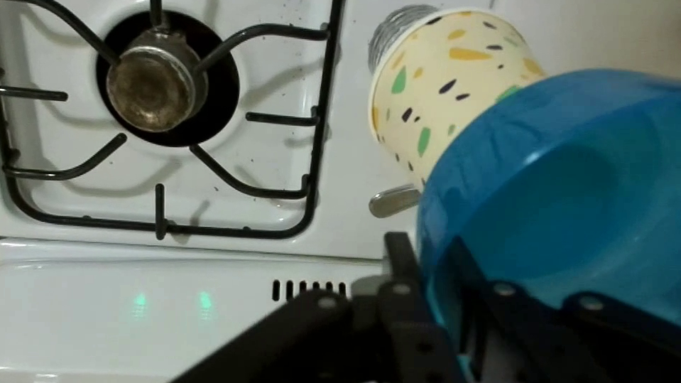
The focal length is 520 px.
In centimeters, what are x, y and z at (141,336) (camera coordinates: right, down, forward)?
(-14.4, 10.5, 36.9)

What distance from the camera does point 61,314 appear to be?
1.214 feet

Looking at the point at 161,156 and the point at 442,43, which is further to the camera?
the point at 161,156

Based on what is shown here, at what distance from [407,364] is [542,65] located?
34.1 cm

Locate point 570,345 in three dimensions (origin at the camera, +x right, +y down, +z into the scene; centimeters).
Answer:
(4.3, 2.9, 9.8)

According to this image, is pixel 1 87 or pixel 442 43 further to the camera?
pixel 1 87

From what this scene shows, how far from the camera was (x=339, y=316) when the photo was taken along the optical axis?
0.11 metres

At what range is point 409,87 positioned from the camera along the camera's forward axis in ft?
0.80

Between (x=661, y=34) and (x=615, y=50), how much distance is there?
32 millimetres

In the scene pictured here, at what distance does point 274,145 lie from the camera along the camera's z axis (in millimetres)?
414

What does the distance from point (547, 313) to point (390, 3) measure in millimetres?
280

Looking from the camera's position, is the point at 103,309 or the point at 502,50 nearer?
the point at 502,50

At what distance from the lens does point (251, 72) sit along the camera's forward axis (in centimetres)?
38.6

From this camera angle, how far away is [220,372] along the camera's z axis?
0.309ft

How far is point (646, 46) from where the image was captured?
1.248ft

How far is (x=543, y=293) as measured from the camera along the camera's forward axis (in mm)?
208

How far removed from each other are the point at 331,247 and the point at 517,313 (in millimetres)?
330
